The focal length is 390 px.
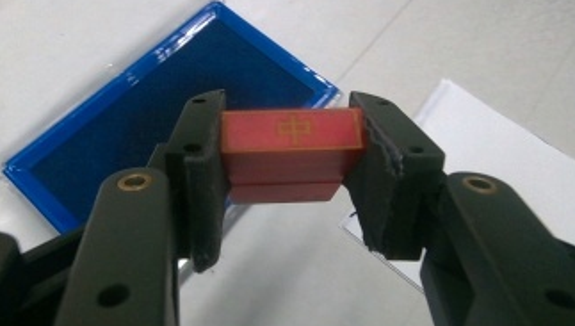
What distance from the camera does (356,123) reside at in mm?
101

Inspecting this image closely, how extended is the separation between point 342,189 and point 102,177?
109 millimetres

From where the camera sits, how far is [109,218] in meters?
0.06

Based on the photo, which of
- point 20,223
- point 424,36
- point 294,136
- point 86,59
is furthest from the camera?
point 424,36

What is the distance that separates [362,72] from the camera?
216 mm

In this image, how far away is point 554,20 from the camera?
9.79 inches

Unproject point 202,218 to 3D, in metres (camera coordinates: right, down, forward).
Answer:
(-0.019, 0.012, 0.084)

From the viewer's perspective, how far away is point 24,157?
15.6cm

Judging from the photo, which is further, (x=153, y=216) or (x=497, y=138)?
(x=497, y=138)

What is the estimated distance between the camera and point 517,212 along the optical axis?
0.237 ft

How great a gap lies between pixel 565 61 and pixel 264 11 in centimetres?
17.8

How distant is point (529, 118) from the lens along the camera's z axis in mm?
217

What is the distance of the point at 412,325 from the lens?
167 millimetres

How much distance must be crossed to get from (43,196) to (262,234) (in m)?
0.09

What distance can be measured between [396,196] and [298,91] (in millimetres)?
114

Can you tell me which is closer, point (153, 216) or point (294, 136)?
point (153, 216)

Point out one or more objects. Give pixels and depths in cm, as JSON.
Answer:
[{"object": "blue tray", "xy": [150, 114], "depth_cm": 17.4}, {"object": "red stamp block", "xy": [291, 154], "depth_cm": 9.7}]

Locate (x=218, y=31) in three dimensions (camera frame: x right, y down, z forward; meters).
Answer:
(-0.036, -0.068, 0.197)
